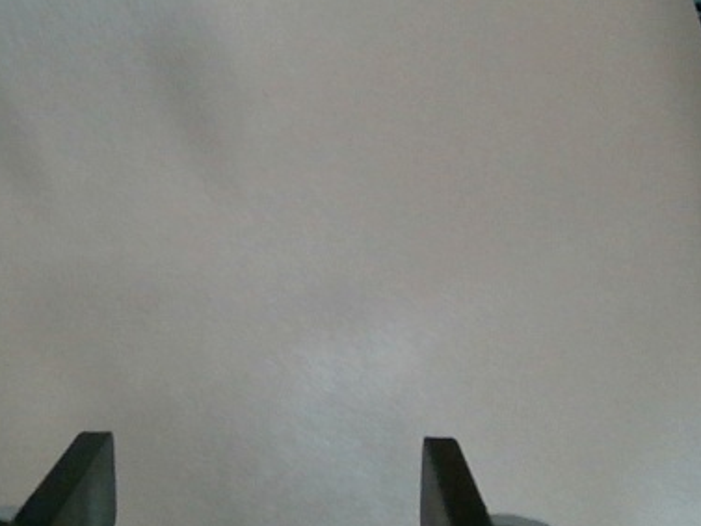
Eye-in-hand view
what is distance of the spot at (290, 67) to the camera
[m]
0.284

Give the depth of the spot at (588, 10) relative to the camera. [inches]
12.2

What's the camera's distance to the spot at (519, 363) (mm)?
332

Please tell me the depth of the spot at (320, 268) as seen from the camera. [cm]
30.2

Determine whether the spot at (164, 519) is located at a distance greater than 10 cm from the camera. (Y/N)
Y.

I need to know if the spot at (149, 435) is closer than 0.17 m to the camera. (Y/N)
N.

